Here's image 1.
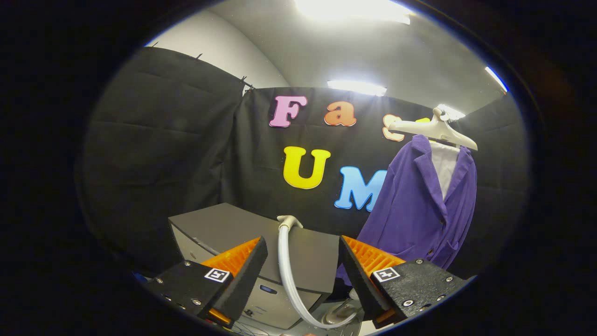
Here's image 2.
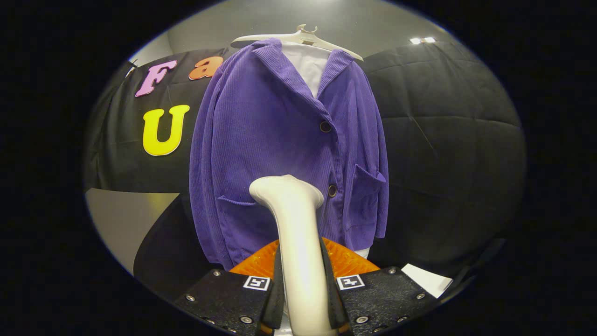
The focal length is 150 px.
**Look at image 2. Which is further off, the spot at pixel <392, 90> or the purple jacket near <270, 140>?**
the spot at pixel <392, 90>

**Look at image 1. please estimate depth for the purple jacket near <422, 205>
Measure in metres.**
0.314 m

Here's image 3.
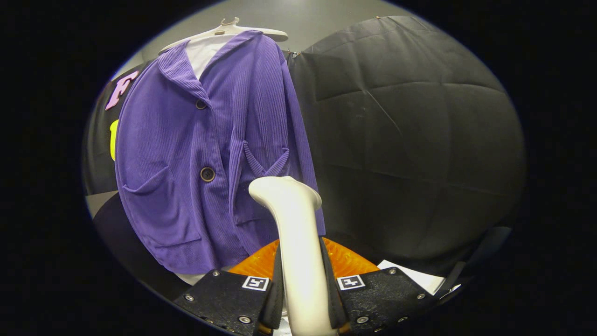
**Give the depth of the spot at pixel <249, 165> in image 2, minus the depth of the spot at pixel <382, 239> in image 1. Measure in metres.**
-0.118 m

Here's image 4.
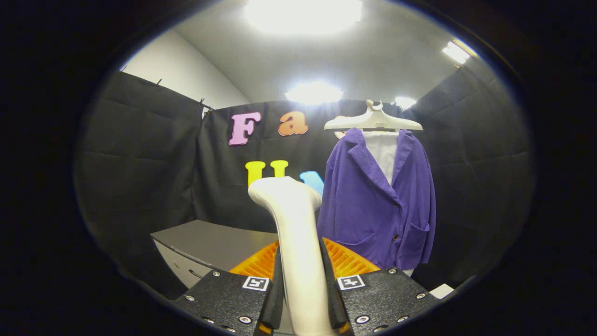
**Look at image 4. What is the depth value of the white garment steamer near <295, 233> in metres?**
0.119 m

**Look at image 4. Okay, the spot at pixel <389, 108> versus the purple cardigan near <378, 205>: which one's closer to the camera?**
the purple cardigan near <378, 205>

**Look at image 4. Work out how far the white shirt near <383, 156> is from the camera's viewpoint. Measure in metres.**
0.428 m

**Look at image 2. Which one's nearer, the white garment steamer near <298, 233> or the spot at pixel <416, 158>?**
the white garment steamer near <298, 233>

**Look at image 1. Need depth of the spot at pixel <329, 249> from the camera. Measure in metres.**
0.395 m

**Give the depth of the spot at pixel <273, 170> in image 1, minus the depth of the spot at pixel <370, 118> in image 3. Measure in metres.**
0.507 m

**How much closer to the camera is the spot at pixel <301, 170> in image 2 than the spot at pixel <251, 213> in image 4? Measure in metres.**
0.716 m

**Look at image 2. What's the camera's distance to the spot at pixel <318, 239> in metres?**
0.122 m

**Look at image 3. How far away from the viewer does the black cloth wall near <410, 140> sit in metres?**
0.397 m

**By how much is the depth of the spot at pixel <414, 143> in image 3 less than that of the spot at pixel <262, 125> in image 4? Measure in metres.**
0.704 m

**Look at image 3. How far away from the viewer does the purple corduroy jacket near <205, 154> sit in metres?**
0.185 m

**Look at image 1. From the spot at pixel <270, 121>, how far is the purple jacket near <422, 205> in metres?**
1.062 m

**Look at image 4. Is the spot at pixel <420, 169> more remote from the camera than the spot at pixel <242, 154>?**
no

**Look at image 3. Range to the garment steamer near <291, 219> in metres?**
0.131 m

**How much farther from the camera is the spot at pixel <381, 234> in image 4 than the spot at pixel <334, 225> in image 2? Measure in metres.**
0.119 m

